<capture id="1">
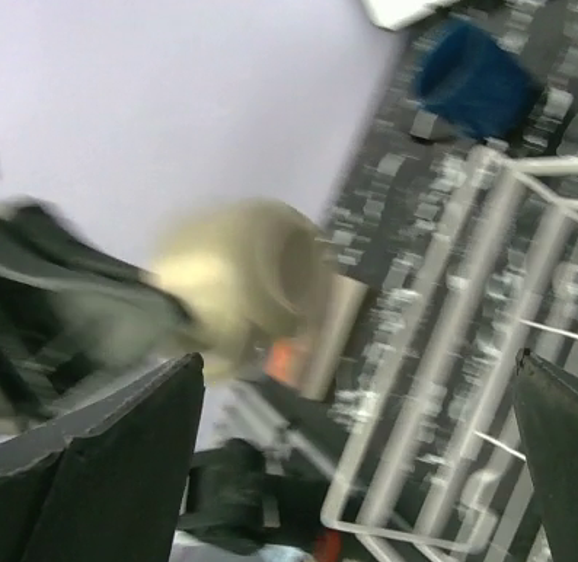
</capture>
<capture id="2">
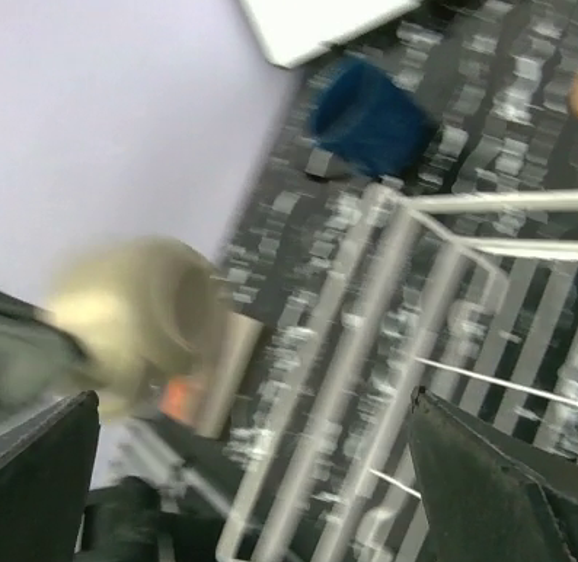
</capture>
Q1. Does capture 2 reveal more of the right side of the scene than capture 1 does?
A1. Yes.

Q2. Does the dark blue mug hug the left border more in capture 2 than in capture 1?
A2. Yes.

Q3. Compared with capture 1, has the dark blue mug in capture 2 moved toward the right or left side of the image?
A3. Left.

